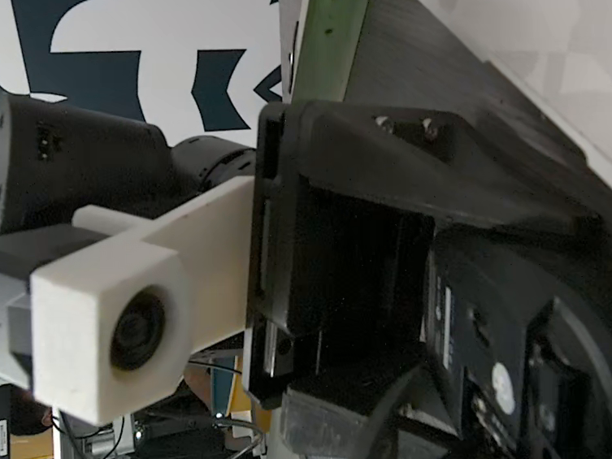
Estimate depth: the surface at (93, 259). Report lengths in millimetres. Format: JSON
Answer: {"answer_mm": 133}
How much distance separates the camera from the surface at (553, 6) in millimetres? Format: JSON
Answer: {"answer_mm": 129}
Which one is less deep in the scene, the surface at (569, 373) or the surface at (192, 220)? Format: JSON
Answer: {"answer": "surface at (569, 373)"}
Estimate the distance between the camera and the surface at (187, 158). Report lengths in millimetres. Format: JSON
Answer: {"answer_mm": 241}
